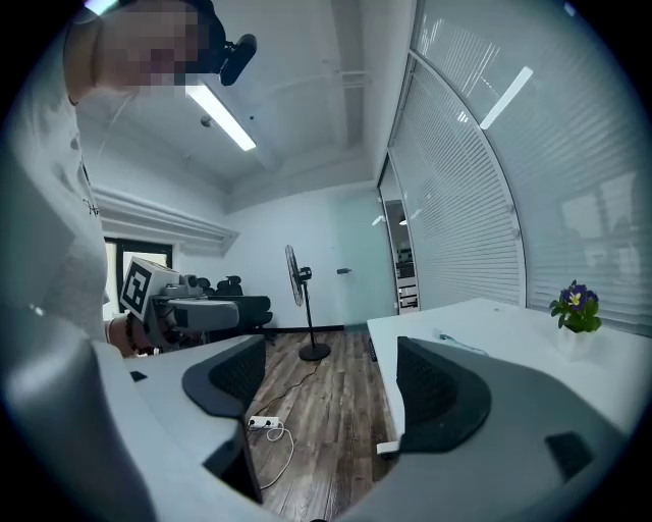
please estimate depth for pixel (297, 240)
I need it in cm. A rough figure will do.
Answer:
265cm
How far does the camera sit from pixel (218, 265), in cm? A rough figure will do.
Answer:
282cm
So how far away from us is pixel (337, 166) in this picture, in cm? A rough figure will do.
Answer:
266cm
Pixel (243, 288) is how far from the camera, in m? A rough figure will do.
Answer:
2.82m
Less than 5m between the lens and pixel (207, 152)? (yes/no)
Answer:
yes
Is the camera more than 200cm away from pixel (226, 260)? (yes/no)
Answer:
yes
